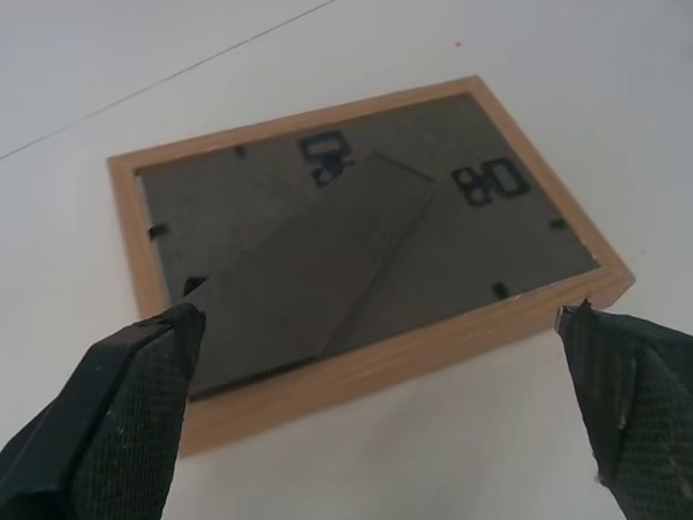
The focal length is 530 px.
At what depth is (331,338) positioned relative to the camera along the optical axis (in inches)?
6.10

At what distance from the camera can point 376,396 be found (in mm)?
165

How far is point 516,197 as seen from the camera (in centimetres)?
19.6

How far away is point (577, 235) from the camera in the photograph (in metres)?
0.188

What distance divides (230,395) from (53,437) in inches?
3.36

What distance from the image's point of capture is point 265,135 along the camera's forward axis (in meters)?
0.208

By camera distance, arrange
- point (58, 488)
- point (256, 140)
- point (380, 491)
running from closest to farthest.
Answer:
1. point (58, 488)
2. point (380, 491)
3. point (256, 140)

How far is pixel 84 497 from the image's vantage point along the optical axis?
56 mm

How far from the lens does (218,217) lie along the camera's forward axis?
0.595 feet

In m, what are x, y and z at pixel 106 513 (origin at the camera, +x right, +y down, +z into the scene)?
(-0.028, 0.030, 0.061)

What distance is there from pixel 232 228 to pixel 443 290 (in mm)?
73

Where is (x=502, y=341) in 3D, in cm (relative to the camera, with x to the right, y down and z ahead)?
(5.1, 2.7, 17.5)

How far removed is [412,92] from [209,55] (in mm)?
118

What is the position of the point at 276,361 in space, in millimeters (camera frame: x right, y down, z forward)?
(-20, 29, 149)

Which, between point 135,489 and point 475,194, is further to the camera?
point 475,194

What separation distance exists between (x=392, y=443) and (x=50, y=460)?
0.370 ft

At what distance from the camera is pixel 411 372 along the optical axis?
0.164 m

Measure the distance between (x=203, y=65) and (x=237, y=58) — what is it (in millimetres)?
18

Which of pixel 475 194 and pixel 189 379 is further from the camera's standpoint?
pixel 475 194

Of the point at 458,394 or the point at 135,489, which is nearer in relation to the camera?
the point at 135,489

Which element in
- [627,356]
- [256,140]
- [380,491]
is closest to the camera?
[627,356]

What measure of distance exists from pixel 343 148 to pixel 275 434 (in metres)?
0.108

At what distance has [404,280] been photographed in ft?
0.558
